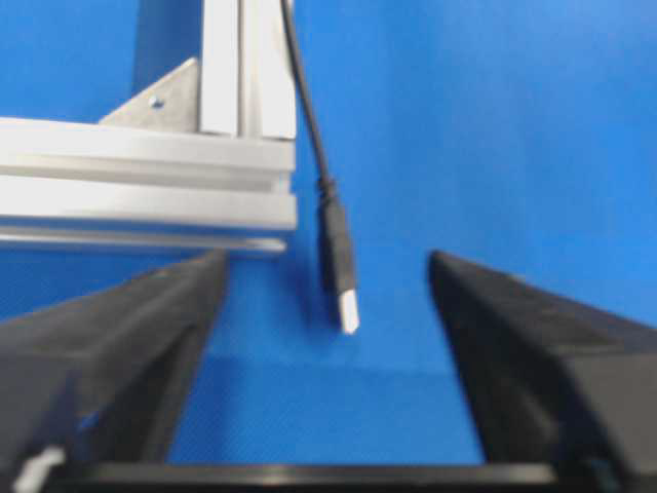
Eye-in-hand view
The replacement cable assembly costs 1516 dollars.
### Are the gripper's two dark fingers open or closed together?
The two dark fingers are open, with a gap between them.

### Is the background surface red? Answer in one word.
No

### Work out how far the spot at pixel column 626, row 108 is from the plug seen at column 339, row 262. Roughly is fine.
16 cm

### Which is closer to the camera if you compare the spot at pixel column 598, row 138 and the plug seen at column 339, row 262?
The plug seen at column 339, row 262

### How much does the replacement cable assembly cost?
The replacement cable assembly costs 1516 dollars.

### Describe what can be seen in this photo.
A black cable with a metal-tipped connector hangs over a blue surface, beside a frame of silver metal bars. Two blurry dark gripper fingers reach in from the bottom corners, on either side of the connector.

